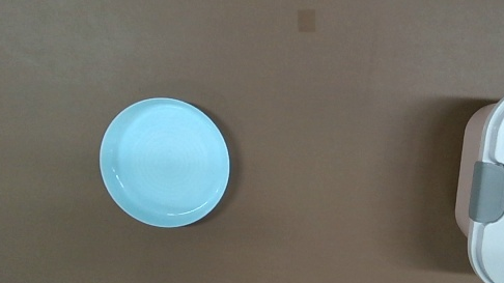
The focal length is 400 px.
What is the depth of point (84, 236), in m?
0.600
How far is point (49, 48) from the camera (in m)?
0.559
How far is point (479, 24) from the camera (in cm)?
54.2
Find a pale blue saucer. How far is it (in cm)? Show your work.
Pixel: (163, 151)
Edge pixels: (100, 162), (228, 162)
Apparent span = 228 - 100 = 128 px
Real span: about 18.3 cm
Depth = focal length * real span / apparent span = 400 * 18.3 / 128 = 57.2 cm
